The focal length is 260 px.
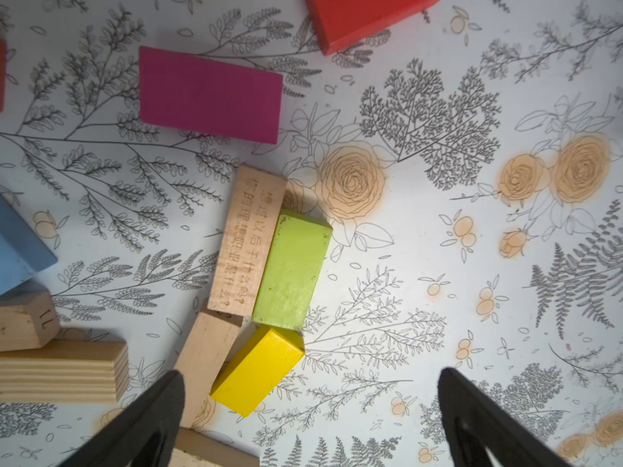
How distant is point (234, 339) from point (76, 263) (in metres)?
0.09

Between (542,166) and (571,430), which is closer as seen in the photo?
(542,166)

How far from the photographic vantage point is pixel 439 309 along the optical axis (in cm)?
17.9

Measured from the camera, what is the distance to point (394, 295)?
171mm

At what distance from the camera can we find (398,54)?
13.3 centimetres

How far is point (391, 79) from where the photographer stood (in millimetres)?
135

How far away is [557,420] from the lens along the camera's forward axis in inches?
8.93

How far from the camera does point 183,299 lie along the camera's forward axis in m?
0.15

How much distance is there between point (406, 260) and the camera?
16.6 cm

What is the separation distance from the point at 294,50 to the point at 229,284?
0.376 feet

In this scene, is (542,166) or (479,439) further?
(542,166)

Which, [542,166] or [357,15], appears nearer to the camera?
[357,15]

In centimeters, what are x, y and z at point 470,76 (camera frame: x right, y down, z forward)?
(8.5, -7.8, 14.0)

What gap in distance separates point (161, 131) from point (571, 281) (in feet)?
0.91

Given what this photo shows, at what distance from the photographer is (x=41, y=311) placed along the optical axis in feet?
0.45

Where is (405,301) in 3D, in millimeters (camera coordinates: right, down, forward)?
(61, 42, 174)

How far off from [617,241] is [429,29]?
0.19m
